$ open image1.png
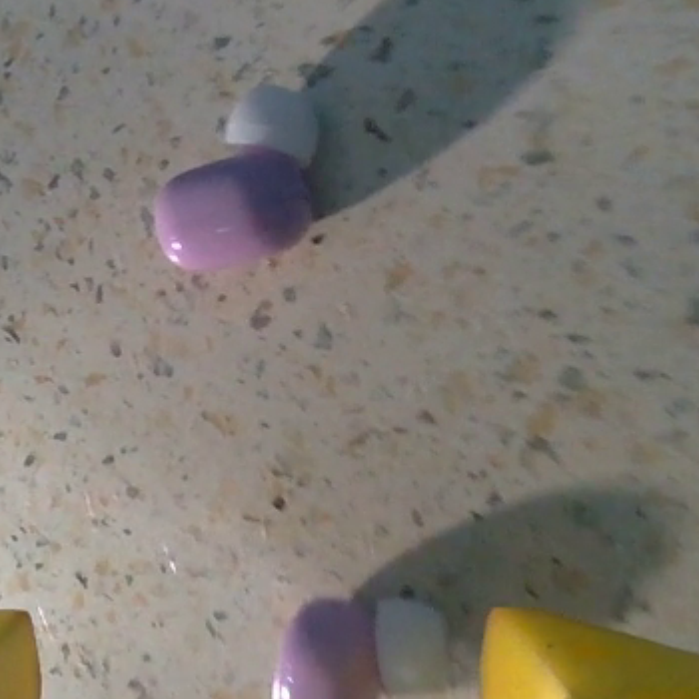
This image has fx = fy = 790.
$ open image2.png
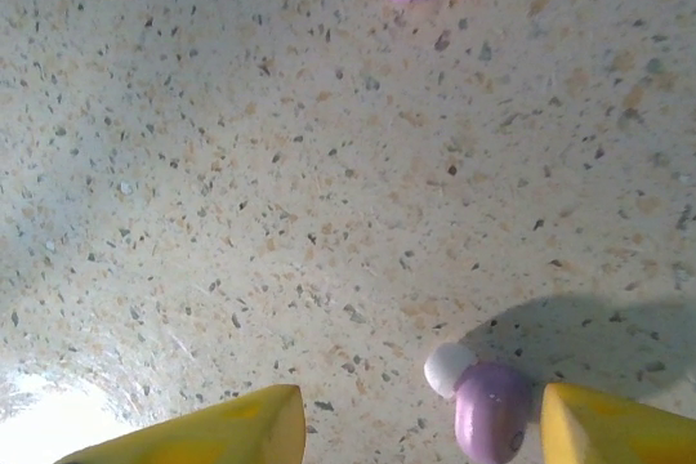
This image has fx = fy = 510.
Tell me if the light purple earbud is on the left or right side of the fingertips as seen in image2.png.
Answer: right
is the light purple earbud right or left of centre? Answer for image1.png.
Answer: left
